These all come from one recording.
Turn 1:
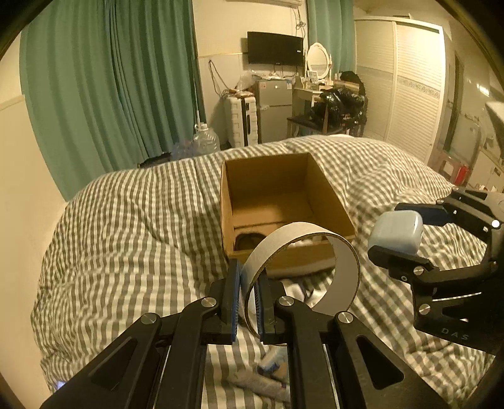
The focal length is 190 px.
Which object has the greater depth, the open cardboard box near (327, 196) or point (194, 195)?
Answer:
Point (194, 195) is more distant.
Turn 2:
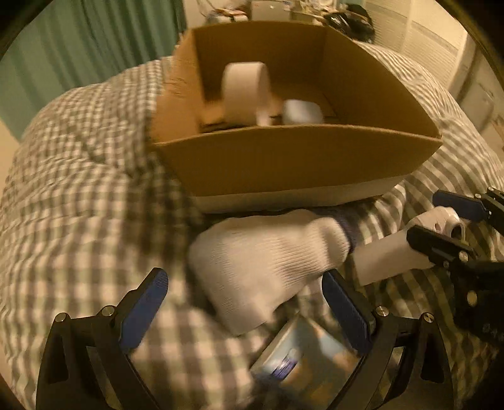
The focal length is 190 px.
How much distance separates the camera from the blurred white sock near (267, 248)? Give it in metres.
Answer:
About 0.10 metres.
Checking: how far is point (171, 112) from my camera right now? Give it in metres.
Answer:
That's 0.10 metres.
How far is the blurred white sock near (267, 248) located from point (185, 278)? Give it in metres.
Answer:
About 0.07 metres, straight-line.
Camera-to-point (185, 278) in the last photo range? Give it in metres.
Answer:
Roughly 0.13 metres.
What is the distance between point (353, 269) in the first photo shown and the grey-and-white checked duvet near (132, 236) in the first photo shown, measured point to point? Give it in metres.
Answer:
Roughly 0.38 metres in a straight line.
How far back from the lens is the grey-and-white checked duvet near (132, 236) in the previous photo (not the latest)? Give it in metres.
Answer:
The camera is 0.34 metres from the grey-and-white checked duvet near (132, 236) in the previous photo (not the latest).
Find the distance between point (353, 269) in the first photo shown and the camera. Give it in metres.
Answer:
Roughly 0.12 metres from the viewpoint.
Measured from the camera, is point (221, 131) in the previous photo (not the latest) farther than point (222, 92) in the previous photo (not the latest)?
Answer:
Yes
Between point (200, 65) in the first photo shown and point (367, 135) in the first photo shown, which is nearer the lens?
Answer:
Point (200, 65) in the first photo shown is closer to the camera.
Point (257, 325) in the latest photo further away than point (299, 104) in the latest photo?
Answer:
No
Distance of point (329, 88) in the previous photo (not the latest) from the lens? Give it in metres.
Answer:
About 1.81 metres.
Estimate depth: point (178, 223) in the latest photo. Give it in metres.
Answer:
0.16 metres from the camera.
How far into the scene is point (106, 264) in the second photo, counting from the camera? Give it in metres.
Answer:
Close to 0.10 metres.
